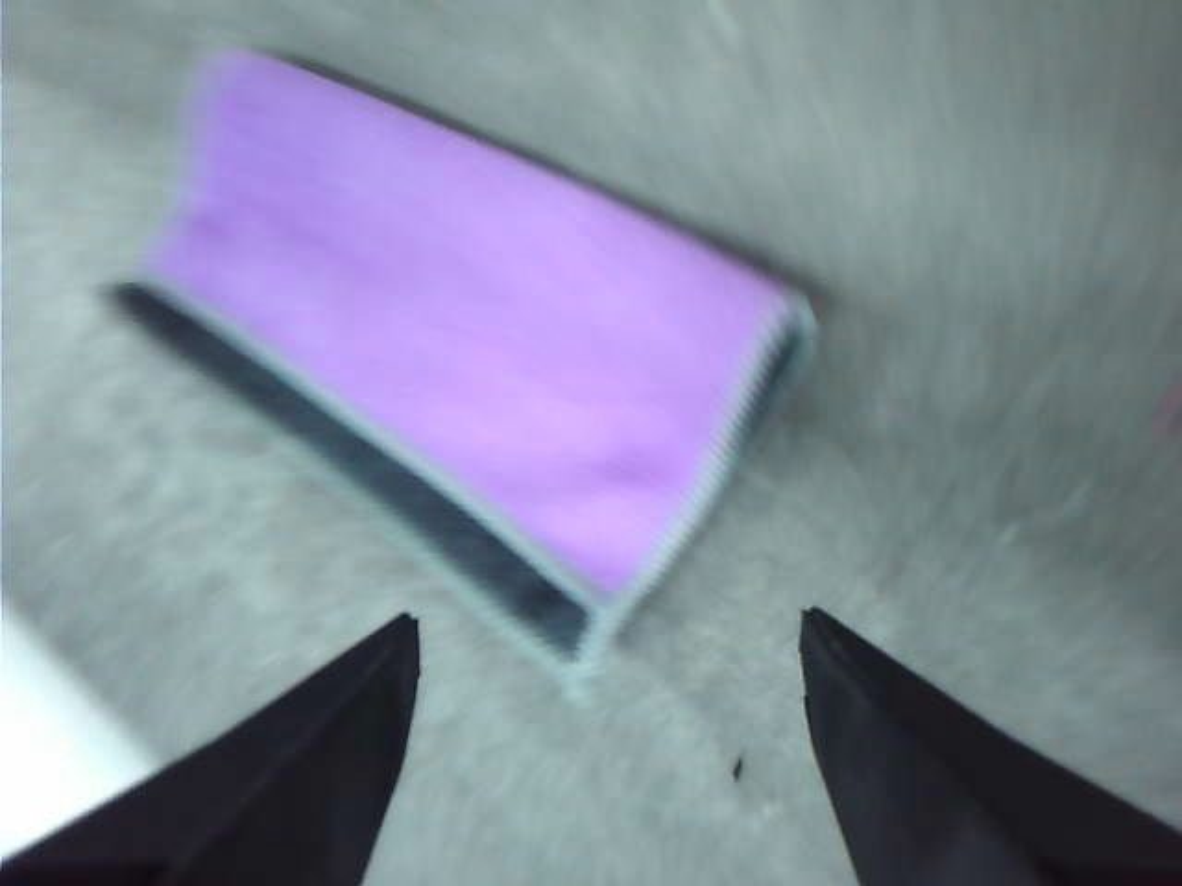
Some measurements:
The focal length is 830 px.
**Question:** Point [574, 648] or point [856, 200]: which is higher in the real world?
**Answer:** point [574, 648]

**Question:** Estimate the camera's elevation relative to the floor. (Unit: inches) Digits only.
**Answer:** 8.4

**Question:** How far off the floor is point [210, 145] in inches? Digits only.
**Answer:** 0.6

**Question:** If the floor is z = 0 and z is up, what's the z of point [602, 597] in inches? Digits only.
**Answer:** 0.8

